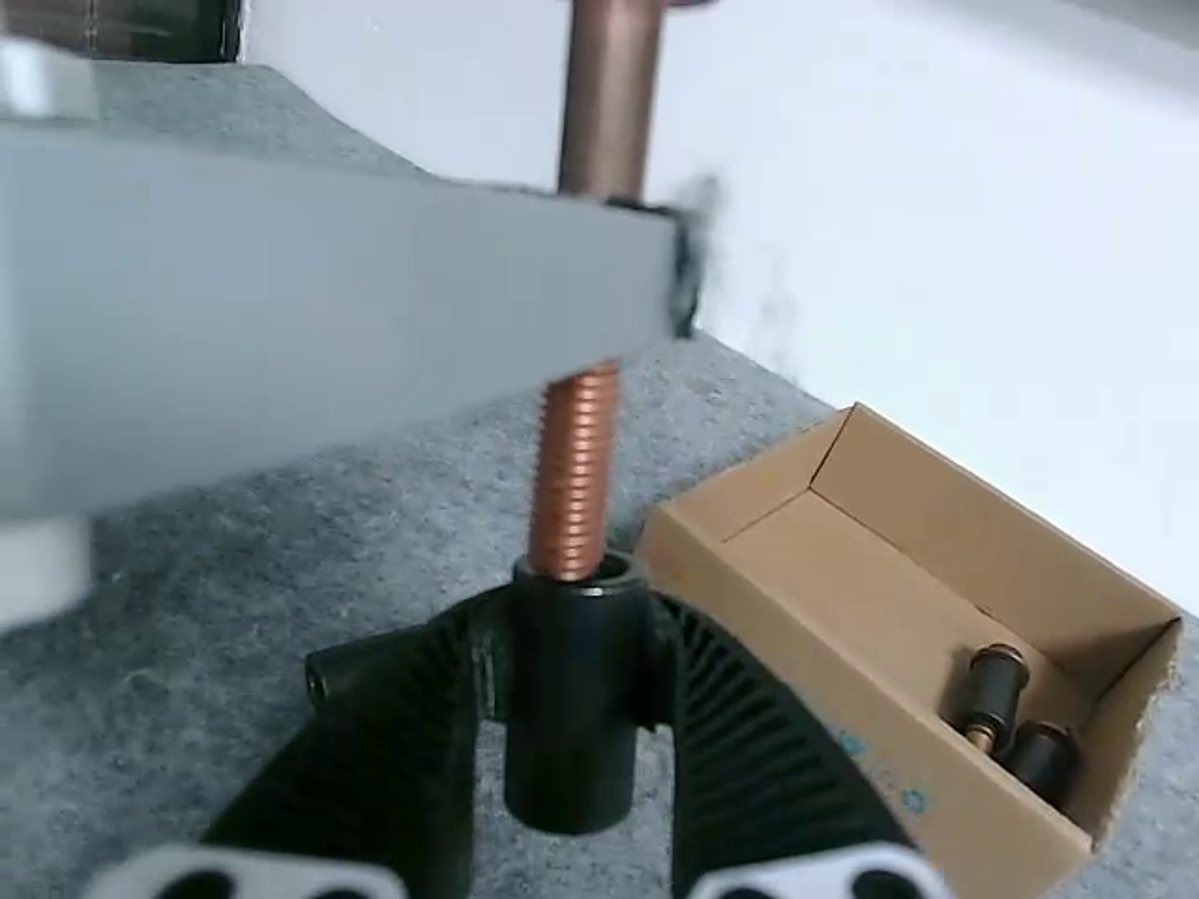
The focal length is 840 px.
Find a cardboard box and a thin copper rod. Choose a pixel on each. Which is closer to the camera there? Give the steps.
Cardboard box: at (858, 560), depth ≈ 36.8 cm
Thin copper rod: at (613, 32), depth ≈ 9.3 cm
Compare the depths: 9.3 < 36.8
Closer: thin copper rod
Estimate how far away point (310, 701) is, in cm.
23.6
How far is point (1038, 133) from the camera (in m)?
0.387
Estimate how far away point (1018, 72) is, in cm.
38.4
